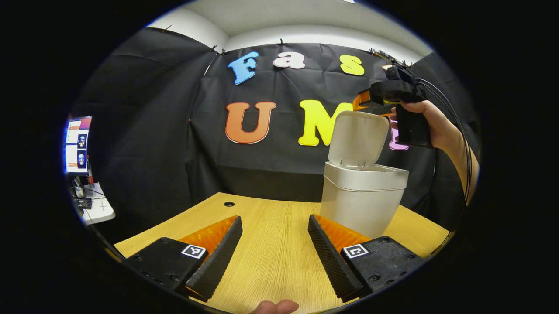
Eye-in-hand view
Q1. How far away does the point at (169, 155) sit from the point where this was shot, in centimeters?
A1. 58.3

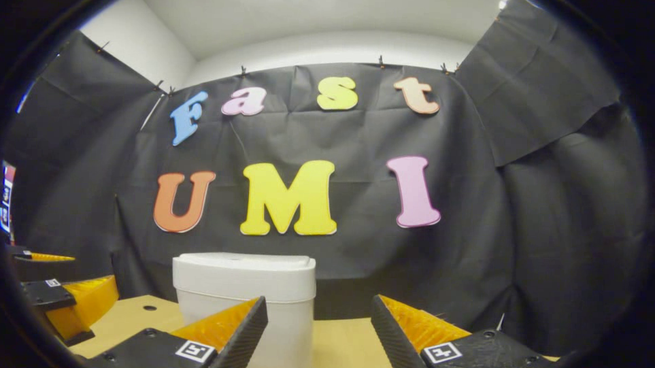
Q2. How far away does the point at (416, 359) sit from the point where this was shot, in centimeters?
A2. 5.5

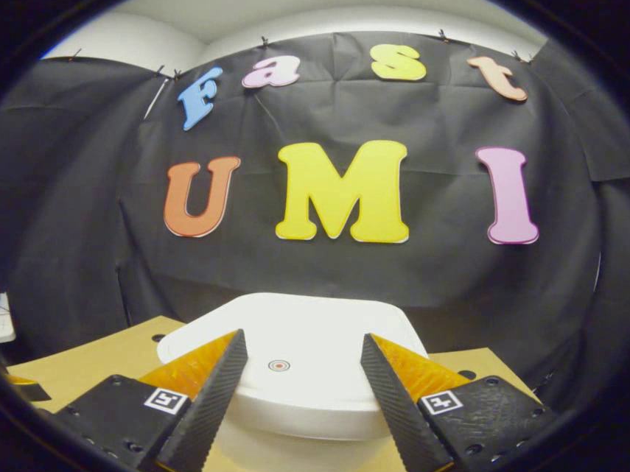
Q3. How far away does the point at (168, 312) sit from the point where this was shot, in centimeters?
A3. 72.6

